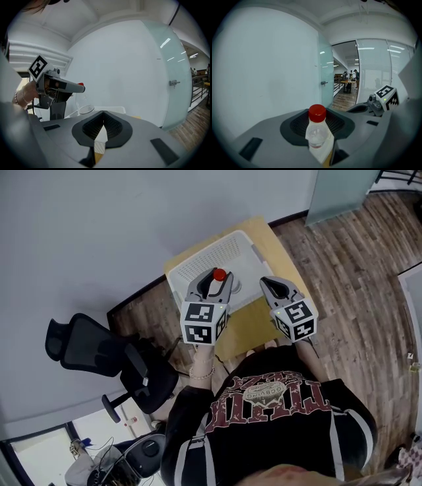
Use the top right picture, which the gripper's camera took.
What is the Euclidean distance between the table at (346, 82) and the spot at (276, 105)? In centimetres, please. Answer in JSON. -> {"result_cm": 322}
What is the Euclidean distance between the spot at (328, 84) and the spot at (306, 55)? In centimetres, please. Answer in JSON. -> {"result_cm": 101}
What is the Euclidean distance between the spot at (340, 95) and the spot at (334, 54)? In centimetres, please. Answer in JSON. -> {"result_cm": 234}
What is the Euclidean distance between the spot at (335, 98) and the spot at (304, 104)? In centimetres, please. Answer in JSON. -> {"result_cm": 191}
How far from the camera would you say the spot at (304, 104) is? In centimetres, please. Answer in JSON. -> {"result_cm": 92}
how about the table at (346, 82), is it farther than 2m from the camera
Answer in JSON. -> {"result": true}
